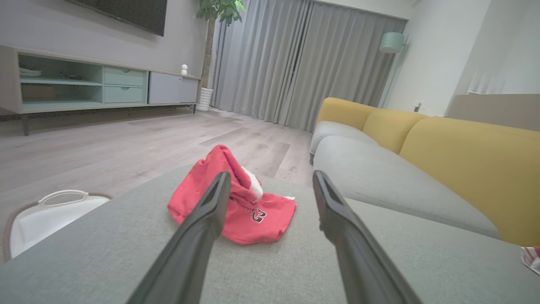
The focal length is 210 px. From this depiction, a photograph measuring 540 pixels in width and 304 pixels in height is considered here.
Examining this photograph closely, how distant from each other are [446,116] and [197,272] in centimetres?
218.6

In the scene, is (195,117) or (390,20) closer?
(195,117)

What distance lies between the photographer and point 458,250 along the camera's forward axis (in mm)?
354

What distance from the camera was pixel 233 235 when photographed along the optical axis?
26.5cm

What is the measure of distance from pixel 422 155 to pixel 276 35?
3086 millimetres

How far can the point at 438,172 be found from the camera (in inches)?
42.26

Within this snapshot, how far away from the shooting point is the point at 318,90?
11.539ft

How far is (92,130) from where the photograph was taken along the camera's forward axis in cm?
149.7

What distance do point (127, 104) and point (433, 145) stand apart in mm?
2353

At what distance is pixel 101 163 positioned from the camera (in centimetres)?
110.6

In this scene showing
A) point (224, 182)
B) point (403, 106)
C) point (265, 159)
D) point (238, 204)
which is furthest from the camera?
point (403, 106)

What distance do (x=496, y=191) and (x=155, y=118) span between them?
260.6 centimetres

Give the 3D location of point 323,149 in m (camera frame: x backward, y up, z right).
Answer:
(-1.333, 0.076, 0.347)

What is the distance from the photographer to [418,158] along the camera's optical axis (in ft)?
4.305

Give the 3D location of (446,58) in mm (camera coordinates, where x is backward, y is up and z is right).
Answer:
(-1798, 933, 1596)

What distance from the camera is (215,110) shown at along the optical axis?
142.16 inches

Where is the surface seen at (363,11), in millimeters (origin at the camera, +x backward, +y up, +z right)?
(-3092, 2295, 1436)

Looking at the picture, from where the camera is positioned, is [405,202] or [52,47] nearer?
[405,202]

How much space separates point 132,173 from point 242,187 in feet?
3.478

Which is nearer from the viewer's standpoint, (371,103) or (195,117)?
(195,117)

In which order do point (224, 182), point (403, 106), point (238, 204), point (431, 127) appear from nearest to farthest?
point (224, 182), point (238, 204), point (431, 127), point (403, 106)

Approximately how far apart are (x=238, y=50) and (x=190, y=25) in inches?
37.06

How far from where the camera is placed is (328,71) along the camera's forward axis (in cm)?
341.6
